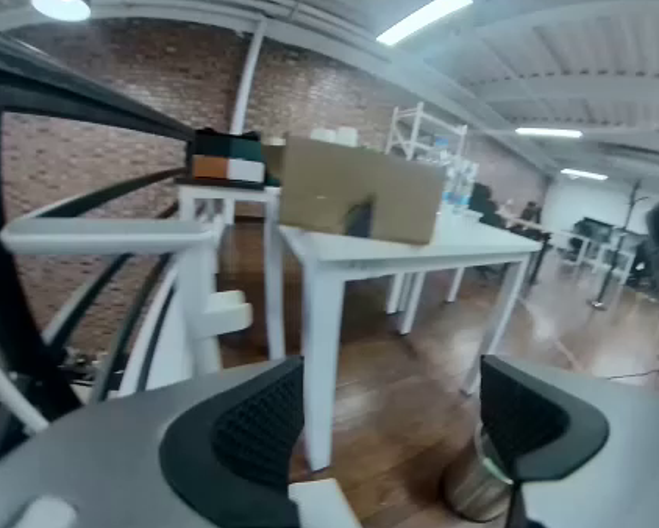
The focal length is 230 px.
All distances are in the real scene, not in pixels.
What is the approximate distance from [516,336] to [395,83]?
12.275 ft

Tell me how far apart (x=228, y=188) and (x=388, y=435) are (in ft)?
3.627

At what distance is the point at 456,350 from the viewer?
1.178 meters

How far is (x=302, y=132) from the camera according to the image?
2800 mm

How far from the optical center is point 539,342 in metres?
1.266

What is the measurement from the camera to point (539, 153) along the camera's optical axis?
13.068ft

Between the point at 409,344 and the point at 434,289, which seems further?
the point at 434,289

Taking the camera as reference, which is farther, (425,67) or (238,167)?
(425,67)

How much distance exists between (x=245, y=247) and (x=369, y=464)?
1.959m

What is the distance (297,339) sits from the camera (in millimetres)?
1262

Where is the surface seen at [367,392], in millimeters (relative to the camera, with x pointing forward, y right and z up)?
(920, 141, -544)

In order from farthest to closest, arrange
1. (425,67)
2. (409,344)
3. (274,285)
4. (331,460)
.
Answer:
(425,67) > (409,344) > (274,285) > (331,460)

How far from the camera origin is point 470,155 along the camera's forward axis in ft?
12.380

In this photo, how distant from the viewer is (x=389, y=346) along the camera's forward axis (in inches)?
47.33

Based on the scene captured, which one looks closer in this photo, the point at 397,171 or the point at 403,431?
the point at 397,171

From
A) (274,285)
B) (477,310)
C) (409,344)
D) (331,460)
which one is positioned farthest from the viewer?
(477,310)

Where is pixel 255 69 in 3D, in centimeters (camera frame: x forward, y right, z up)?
(230.9, -98.5, 222.7)

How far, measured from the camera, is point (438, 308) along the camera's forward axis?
5.240 feet

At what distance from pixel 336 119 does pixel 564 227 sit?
576.9 cm

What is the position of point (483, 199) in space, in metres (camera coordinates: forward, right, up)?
(2.499, 1.923, 0.834)

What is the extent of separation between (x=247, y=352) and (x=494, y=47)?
14.145 feet

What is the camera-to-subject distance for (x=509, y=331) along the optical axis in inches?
54.74

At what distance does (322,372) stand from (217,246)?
1.984 metres
